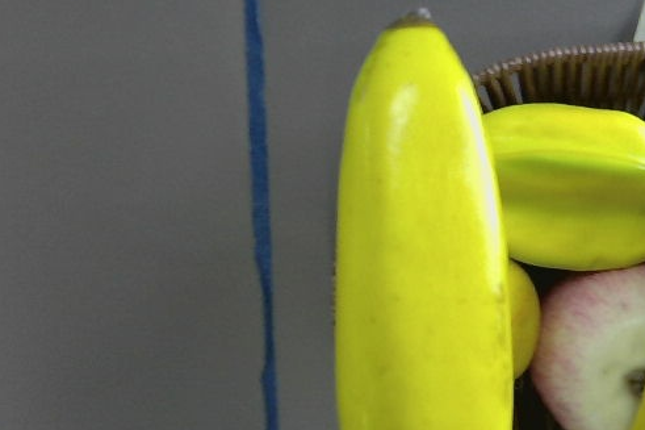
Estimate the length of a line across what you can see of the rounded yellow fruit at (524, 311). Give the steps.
Real size ≈ 3.9 cm
Edges: (522, 268), (528, 365)
Apparent size = √((528 − 522)² + (365 − 268)²) = 97 px
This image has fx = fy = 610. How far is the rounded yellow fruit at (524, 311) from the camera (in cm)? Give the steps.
Depth = focal length × real size ÷ apparent size = 610 × 3.9 ÷ 97 = 24.5 cm
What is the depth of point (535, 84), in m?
0.269
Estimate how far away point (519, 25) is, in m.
0.306
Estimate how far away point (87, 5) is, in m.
0.335
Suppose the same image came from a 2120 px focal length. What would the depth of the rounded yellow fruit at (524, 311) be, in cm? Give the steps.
Depth = focal length × real size ÷ apparent size = 2120 × 3.9 ÷ 97 = 85.2 cm
